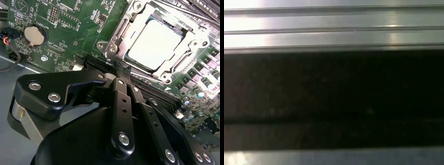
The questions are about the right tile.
How far from the surface at (299, 4) is the surface at (269, 10)? 3.2 centimeters
How far from the surface at (413, 33) is the surface at (279, 48)? 14.2 centimeters
How far from the surface at (433, 43) is the surface at (263, 9)? 18.2 centimeters
